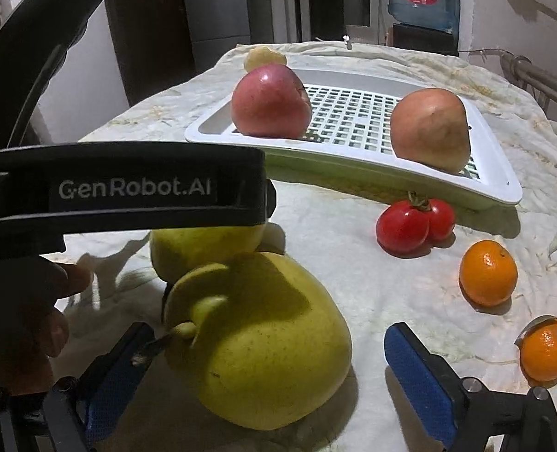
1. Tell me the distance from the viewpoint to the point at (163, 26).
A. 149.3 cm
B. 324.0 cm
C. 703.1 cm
A
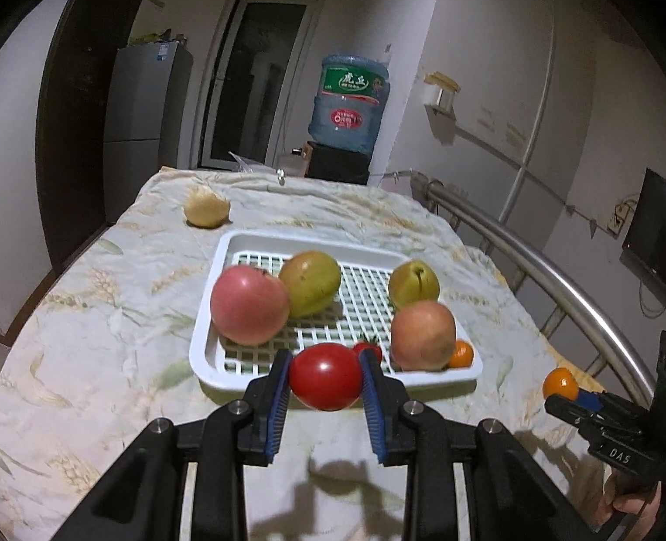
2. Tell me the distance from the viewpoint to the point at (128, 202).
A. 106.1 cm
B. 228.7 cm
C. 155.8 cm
C
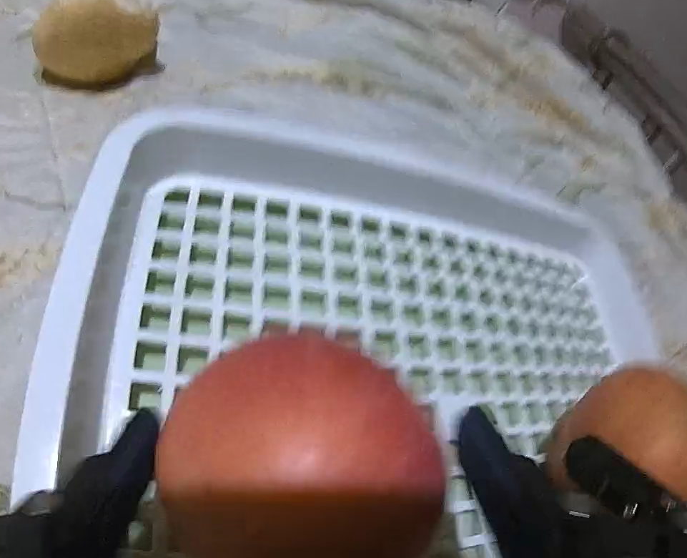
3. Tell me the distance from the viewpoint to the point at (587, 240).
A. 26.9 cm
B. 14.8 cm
A
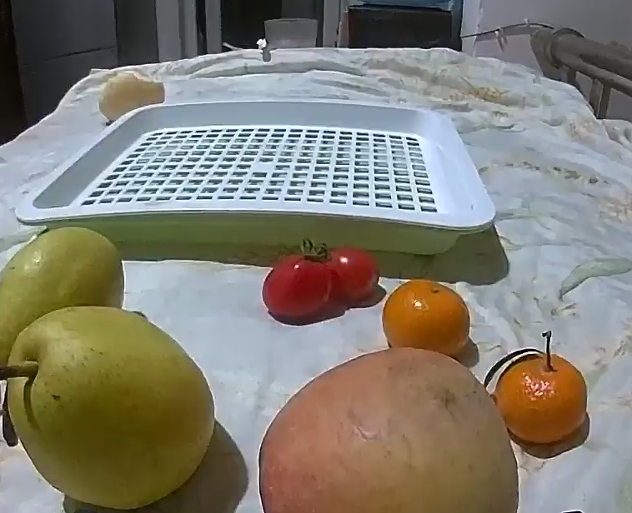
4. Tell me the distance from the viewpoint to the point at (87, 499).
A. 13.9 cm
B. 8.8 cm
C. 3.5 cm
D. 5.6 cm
A
